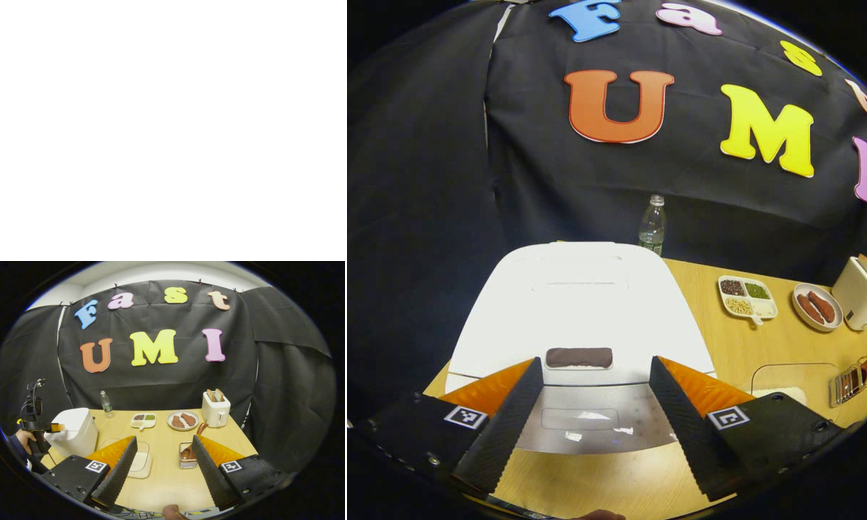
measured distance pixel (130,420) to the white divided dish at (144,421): 0.110 meters
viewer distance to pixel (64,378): 0.720 meters
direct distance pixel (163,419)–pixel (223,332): 0.917 meters
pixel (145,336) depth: 0.805 meters
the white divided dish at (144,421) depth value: 0.692 meters
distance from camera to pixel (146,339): 0.812 meters
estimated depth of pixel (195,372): 0.885 meters
